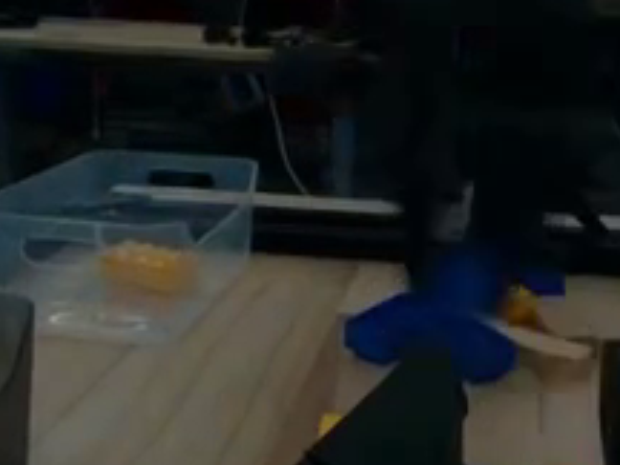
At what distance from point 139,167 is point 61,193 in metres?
0.068

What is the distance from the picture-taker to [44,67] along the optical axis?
3.668 m

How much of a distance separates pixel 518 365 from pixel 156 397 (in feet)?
0.721

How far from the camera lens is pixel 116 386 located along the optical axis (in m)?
0.566

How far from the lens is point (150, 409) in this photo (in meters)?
0.538

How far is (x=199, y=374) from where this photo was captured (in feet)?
1.891

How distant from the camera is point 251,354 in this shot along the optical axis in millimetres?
607

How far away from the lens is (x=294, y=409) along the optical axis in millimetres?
533

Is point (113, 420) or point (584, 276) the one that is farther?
point (584, 276)

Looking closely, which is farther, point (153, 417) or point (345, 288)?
point (345, 288)

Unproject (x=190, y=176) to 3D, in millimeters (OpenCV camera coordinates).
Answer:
(-90, -44, 755)

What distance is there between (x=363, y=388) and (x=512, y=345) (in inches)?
3.84

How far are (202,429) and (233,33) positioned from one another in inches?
105.37

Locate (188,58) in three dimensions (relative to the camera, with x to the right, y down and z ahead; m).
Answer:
(-0.344, -0.507, 2.801)

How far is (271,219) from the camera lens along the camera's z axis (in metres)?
0.834

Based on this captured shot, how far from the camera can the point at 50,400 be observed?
21.73 inches

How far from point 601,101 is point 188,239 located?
423mm

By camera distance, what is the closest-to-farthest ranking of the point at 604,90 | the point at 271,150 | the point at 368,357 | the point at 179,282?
the point at 604,90
the point at 368,357
the point at 179,282
the point at 271,150

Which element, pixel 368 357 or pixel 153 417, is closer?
pixel 153 417

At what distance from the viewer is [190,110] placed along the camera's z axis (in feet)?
11.964

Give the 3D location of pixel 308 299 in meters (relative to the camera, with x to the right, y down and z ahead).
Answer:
(0.001, 0.050, 0.695)

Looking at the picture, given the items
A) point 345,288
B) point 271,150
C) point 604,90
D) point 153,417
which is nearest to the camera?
point 604,90

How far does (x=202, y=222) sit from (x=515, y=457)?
1.161ft
